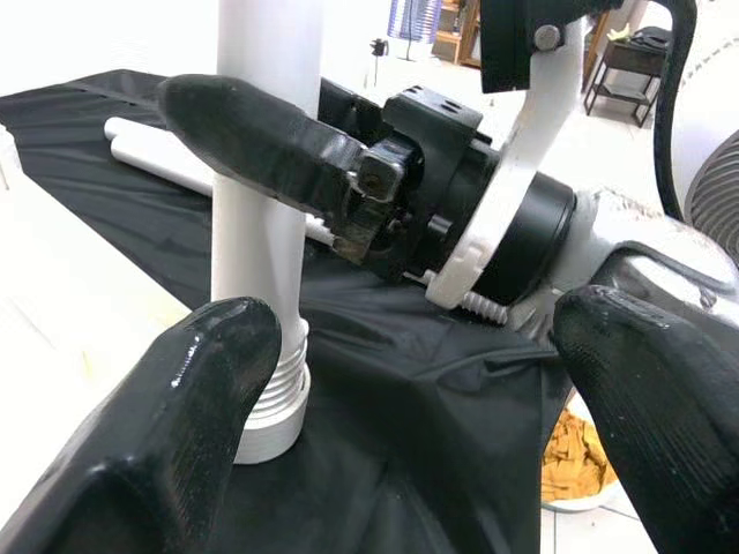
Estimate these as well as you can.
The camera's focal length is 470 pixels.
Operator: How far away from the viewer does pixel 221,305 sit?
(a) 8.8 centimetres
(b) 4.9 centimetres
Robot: (a)
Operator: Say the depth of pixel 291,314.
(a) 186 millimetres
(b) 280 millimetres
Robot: (a)
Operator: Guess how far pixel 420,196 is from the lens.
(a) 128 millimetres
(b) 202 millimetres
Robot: (a)
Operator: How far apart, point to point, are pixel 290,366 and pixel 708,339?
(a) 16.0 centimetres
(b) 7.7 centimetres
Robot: (a)
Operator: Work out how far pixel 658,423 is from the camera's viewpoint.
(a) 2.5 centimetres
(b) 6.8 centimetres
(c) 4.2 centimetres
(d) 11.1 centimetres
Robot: (b)
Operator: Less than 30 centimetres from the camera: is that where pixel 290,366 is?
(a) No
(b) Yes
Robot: (b)
